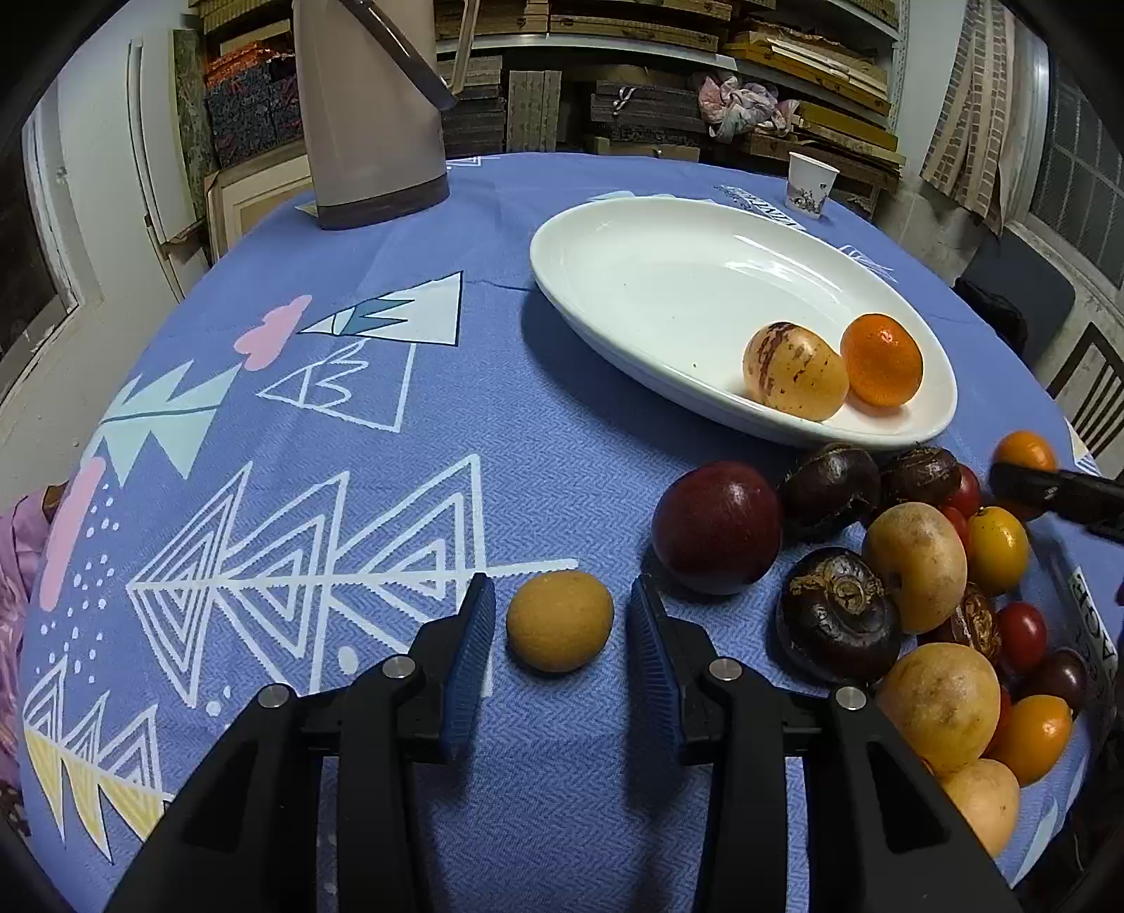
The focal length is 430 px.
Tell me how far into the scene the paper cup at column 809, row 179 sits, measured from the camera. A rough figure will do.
around 40 cm
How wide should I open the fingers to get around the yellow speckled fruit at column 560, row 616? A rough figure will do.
around 3 cm
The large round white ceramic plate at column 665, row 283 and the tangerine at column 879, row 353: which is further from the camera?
the large round white ceramic plate
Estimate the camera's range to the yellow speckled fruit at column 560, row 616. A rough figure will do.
around 10 cm
